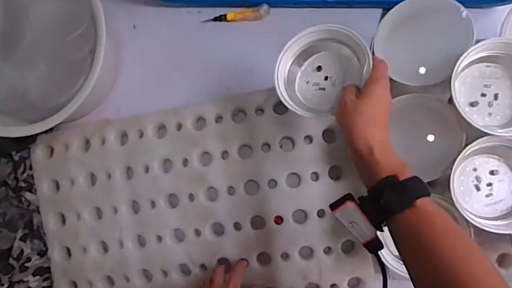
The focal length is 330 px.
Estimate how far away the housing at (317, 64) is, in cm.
42.6
